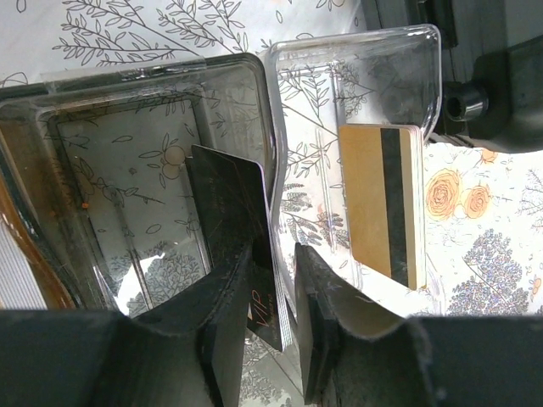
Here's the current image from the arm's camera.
The remaining forward travel before the fingers are even with the card seen at (x=224, y=175) is 0.014 m.
The TCP must translate sideways to align with the card seen at (x=224, y=175), by 0.018 m to the left.
